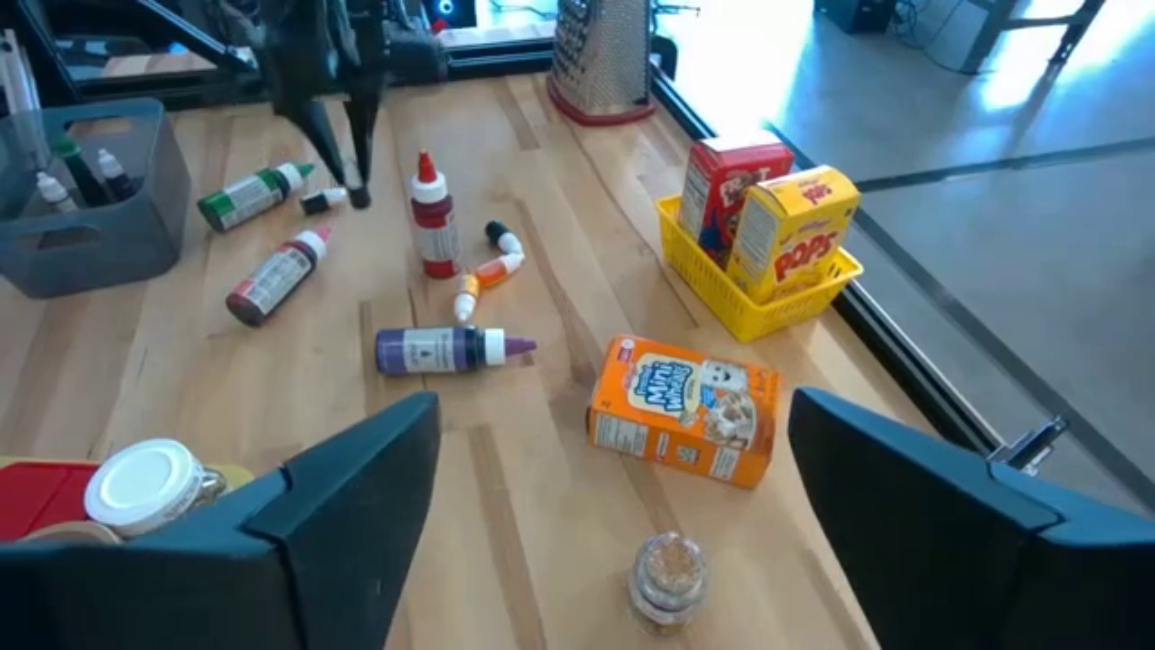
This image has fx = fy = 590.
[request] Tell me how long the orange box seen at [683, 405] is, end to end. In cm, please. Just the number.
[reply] 11.9
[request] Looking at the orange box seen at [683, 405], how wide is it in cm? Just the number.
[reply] 8.1
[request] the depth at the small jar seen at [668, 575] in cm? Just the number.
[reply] 30.2
